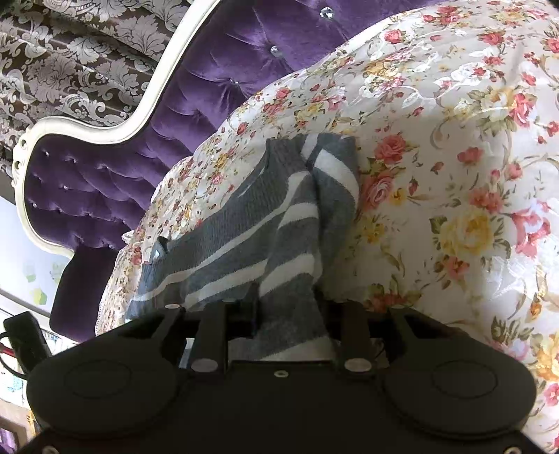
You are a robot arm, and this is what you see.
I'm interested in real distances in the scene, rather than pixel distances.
**how far apart pixel (74, 161) and pixel (282, 132)**
26.2 inches

**Determine the distance from pixel (428, 85) to the purple tufted backrest at (105, 175).**
29.6 inches

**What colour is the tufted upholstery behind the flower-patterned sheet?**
Purple

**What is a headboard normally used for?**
Leaning against in bed

**dist pixel (63, 240) to the floral cloth at (454, 175)?**
39.5 inches

**By what amount is pixel (222, 140) deeper than the floral cloth at (454, 175)?**
11.2 inches

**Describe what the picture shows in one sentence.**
A black gripper is at a bundle of dark grey and white striped fabric lying on a flower-patterned sheet, with a purple tufted headboard behind it.

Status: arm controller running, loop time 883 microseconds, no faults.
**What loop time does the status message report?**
883 microseconds

